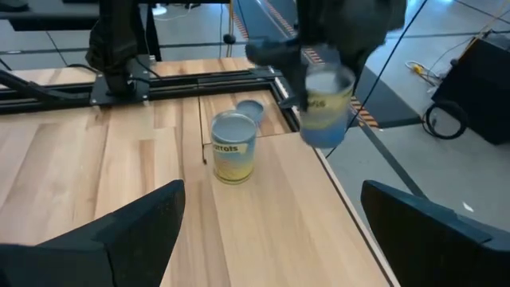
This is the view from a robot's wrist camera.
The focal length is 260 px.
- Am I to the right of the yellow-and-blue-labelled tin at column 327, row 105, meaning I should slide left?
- No.
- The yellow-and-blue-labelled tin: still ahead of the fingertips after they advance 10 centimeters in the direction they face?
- Yes.
